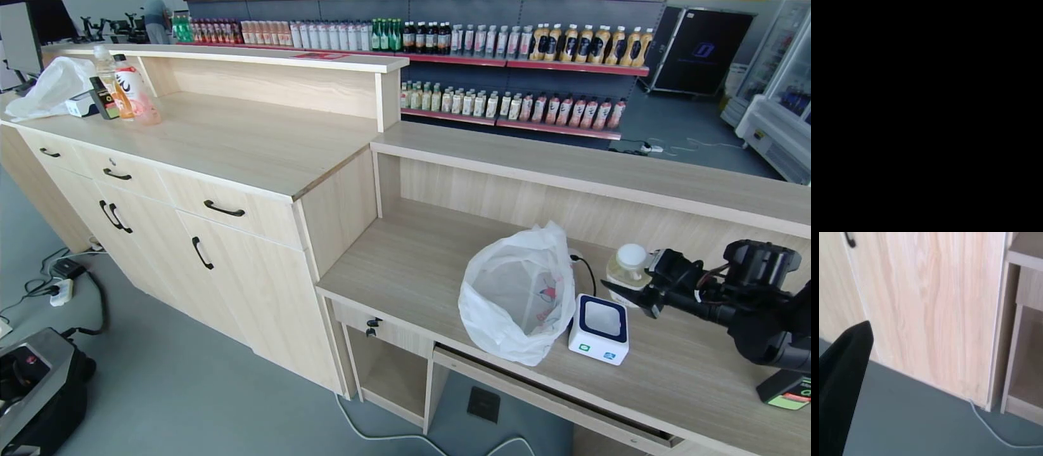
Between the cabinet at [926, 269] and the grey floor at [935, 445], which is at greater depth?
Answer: the grey floor
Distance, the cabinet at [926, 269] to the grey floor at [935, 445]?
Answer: 590 mm
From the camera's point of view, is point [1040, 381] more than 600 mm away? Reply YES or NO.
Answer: YES
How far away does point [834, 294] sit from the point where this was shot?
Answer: 1025 mm
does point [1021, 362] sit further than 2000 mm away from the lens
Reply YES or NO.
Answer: NO
